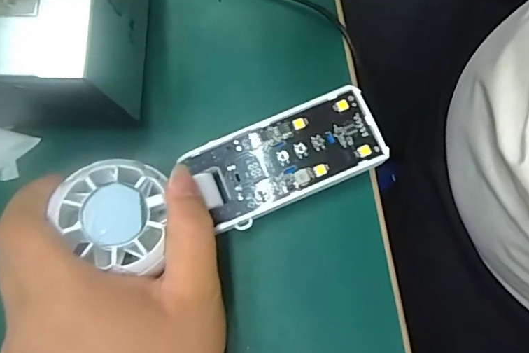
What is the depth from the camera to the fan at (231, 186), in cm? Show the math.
Edge pixels: (67, 246), (365, 101)
True span across the view ≈ 16.7 cm
Apparent span = √((365 − 67)² + (246 − 101)²) = 331 px
Focal length ≈ 460 px
Depth = focal length × true span ÷ apparent span = 460 × 16.7 ÷ 331 = 23.2 cm
